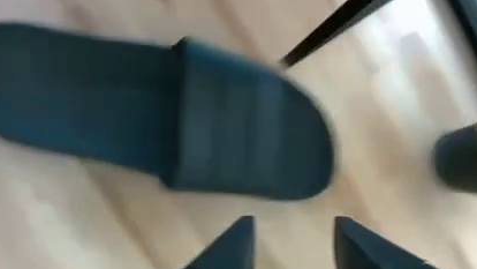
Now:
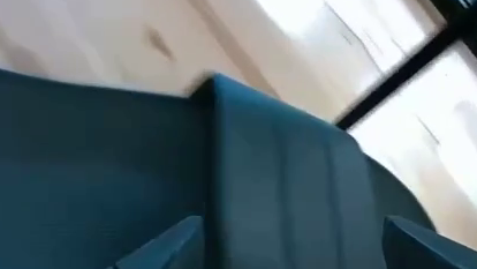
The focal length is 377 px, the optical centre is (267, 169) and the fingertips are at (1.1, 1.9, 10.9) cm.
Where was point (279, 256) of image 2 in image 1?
[210, 147]
